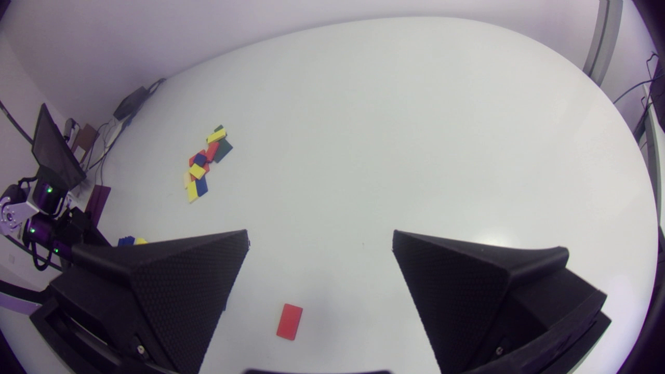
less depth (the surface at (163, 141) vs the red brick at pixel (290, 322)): the red brick at pixel (290, 322)
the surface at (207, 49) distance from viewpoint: 0.718 m
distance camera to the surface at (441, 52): 0.399 m
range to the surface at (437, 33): 0.440 m
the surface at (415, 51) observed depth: 0.419 m
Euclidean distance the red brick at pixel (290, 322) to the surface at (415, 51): 0.517 m
